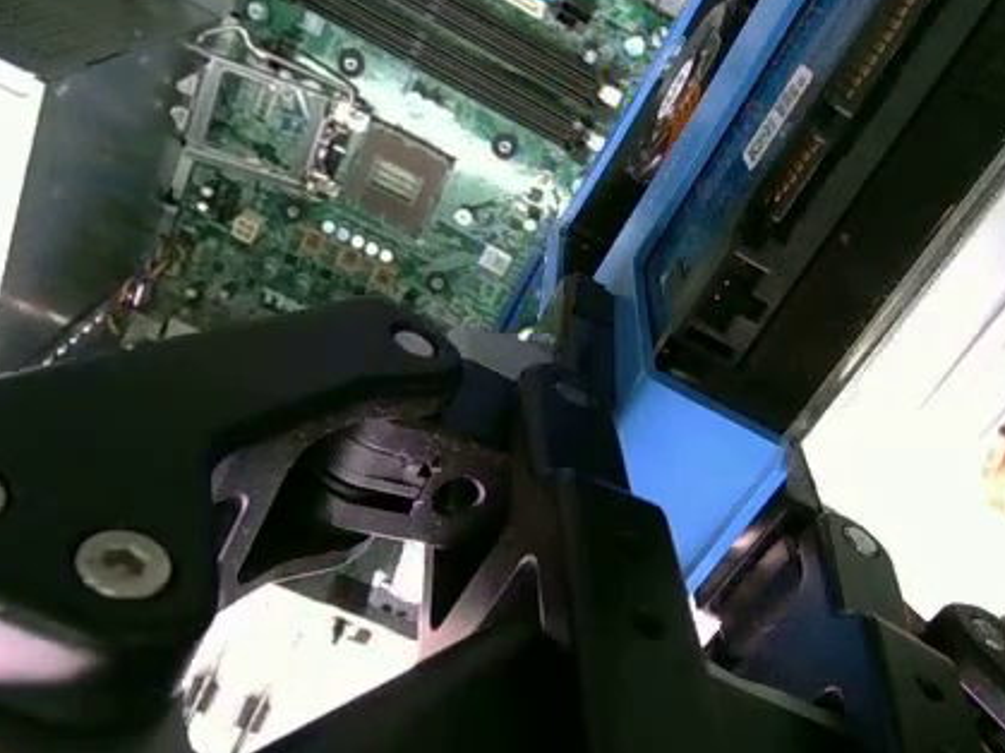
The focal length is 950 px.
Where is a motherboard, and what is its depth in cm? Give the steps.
Location: (394, 118)
Endpoints: (202, 64), (533, 254)
Size in pixels = √((533 − 202)² + (254 − 64)²) = 382 px
Physical size ≈ 16.2 cm
Depth = focal length × physical size / size in pixels = 950 × 16.2 / 382 = 40.3 cm
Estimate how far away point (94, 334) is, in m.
0.43
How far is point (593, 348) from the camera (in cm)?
14.7
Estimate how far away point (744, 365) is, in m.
0.14
